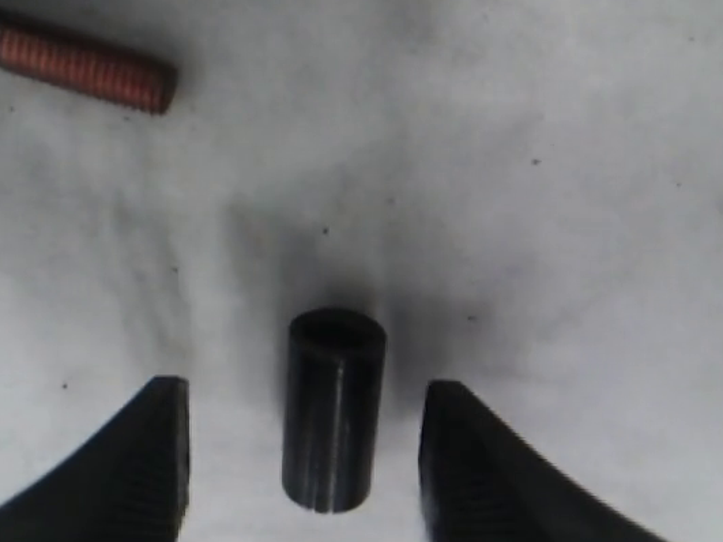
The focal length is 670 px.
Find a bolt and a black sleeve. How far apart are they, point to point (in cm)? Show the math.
Bolt: at (86, 71), depth ≈ 10.7 cm
Black sleeve: at (335, 413), depth ≈ 11.5 cm
Gap in the image plane ≈ 6.9 cm
Depth gap = 11.5 − 10.7 = 0.8 cm
Total distance = √(gap in the image plane² + depth gap²) = √(6.9² + 0.8²) = 6.9 cm
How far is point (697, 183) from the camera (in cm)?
11.7
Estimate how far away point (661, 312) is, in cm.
12.6
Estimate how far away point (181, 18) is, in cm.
11.2
